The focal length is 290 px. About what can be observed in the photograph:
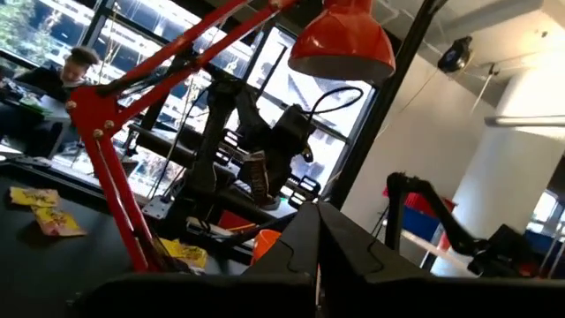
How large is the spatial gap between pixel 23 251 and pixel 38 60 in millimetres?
3118

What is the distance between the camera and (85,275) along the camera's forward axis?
414 mm

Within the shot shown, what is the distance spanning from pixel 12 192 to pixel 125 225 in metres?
0.403

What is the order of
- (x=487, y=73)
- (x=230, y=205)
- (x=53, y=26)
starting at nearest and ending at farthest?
1. (x=230, y=205)
2. (x=53, y=26)
3. (x=487, y=73)

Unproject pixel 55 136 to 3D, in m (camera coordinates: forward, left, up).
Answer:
(1.848, 1.502, 0.165)

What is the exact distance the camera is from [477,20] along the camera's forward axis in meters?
2.661

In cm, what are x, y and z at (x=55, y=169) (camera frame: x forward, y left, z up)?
(68.8, 55.9, -1.8)

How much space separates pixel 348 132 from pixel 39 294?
3406mm

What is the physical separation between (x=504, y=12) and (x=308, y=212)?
3283mm

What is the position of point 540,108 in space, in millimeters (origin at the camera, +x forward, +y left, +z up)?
(2811, -2539, 532)

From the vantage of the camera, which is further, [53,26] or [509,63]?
[509,63]

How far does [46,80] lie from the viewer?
89.55 inches

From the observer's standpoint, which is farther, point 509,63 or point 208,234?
point 509,63

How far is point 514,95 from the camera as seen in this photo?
3.070 metres

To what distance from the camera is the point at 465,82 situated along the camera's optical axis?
3.565 m

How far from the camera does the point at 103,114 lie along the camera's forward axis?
0.293 meters

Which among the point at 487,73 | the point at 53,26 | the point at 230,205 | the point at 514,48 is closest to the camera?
the point at 230,205

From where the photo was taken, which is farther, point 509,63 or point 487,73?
point 487,73

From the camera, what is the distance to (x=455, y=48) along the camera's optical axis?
3.078 meters

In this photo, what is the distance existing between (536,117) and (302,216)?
3717mm

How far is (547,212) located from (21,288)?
3.958 meters

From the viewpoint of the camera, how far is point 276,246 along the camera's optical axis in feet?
0.220

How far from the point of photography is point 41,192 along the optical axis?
0.565 meters
